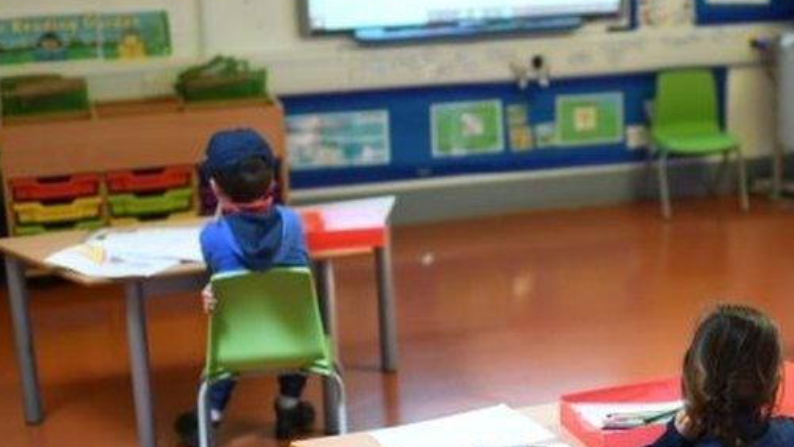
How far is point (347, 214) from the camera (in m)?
5.477
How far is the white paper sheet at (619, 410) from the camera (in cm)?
355.9
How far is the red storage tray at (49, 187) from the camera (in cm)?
669.5
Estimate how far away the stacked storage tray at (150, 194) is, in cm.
684.8
